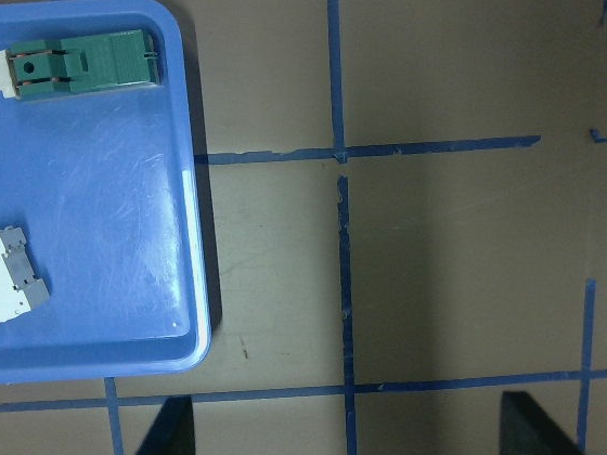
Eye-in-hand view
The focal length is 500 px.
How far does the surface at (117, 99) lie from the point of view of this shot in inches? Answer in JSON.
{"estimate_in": 17.6}
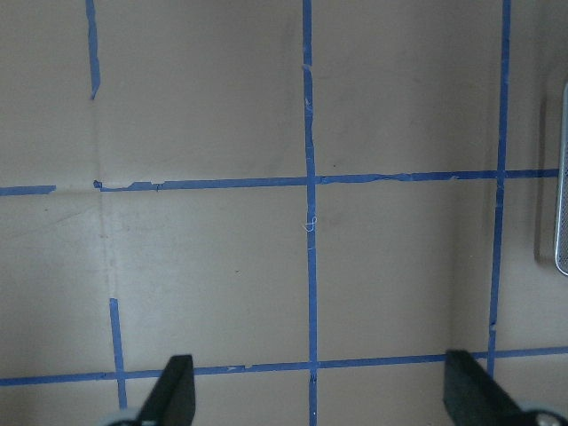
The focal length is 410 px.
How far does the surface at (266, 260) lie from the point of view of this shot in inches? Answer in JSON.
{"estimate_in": 20.1}
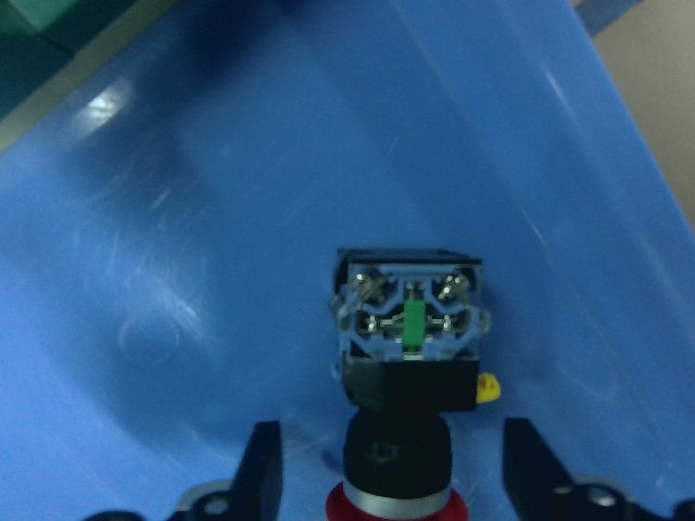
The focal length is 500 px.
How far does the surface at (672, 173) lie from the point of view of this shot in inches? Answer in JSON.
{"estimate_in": 6.0}
